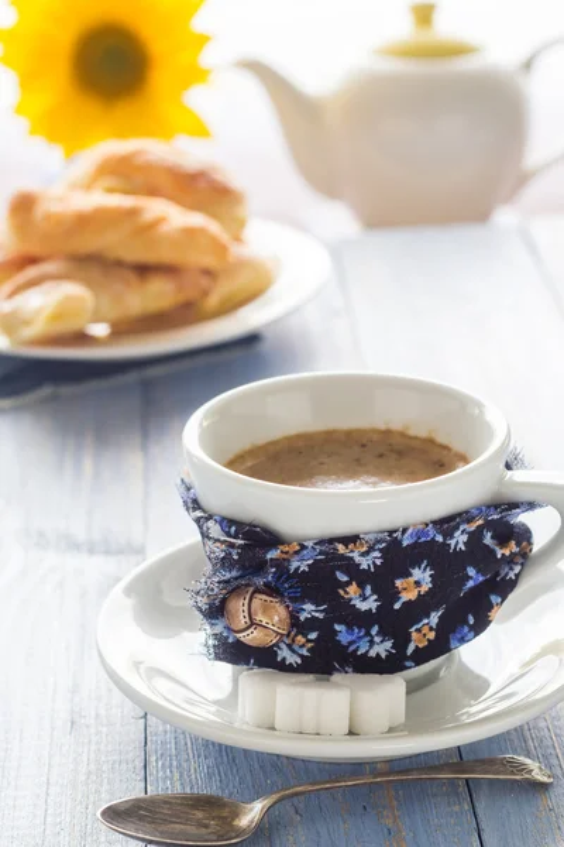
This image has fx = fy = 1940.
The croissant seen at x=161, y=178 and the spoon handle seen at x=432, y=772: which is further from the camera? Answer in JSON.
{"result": "croissant"}

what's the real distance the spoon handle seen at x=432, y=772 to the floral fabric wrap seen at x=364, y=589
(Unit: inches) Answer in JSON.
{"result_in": 2.1}

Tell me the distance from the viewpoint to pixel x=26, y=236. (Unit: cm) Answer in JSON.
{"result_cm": 87.0}

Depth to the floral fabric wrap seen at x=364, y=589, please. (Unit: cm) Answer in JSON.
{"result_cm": 55.1}

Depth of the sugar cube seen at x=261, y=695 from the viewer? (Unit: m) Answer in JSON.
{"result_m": 0.552}

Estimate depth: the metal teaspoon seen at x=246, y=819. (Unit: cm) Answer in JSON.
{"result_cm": 53.1}

